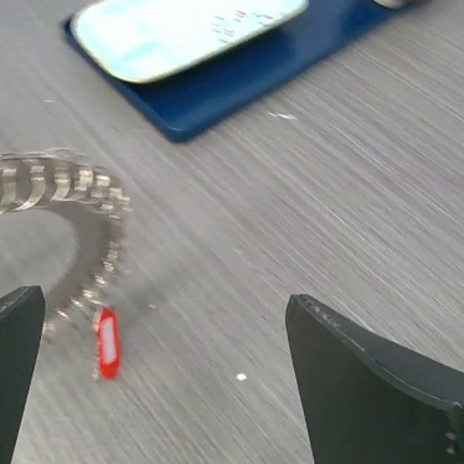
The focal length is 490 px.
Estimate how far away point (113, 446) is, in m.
0.304
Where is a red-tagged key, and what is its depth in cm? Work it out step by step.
Pixel: (107, 324)
Opposite edges: (103, 308), (112, 379)
Span in pixels = sqrt((112 - 103)^2 + (379 - 308)^2) = 72 px
Real span ≈ 4.9 cm
Distance from the camera = focal length * real span / span in pixels = 490 * 4.9 / 72 = 33.3 cm
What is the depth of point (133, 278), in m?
0.361
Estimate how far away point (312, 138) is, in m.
0.419
